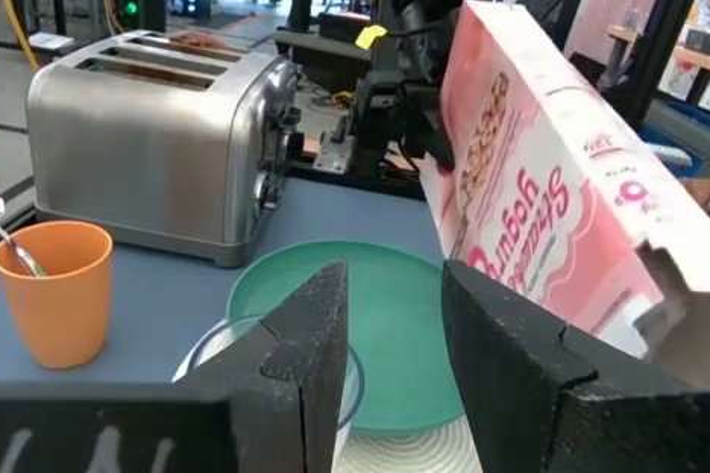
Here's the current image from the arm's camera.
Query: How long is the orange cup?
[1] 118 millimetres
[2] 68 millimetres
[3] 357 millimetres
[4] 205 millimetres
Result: 1
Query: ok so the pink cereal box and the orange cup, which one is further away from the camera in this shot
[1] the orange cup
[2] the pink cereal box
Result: 1
